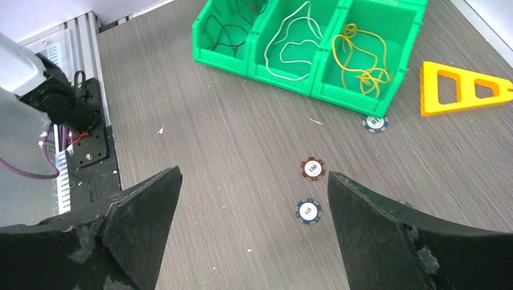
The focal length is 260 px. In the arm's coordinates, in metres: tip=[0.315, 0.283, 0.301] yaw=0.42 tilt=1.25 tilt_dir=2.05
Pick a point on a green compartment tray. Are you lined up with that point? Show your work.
Green compartment tray: at (285, 58)
Where the gripper would land if lowered vertically: (284, 220)
Gap right in the picture ~ 0.012 m
Gap up in the picture ~ 0.300 m
Picture right, in the arm's axes = (cos(yaw), sin(yaw)) = (cos(0.42), sin(0.42)) = (0.913, 0.408)
Picture up, in the arm's axes = (-sin(yaw), cos(yaw)) = (-0.408, 0.913)
Move = gap right * picture right + gap up * picture up = 0.012 * (0.913, 0.408) + 0.300 * (-0.408, 0.913) = (-0.111, 0.279) m
Target = tip + move = (0.315, 0.283) + (-0.111, 0.279) = (0.204, 0.562) m
Length of the move = sqrt((-0.111)**2 + 0.279**2) = 0.300 m
Lined up (within 0.02 m)? 0.300 >= 0.02, so no
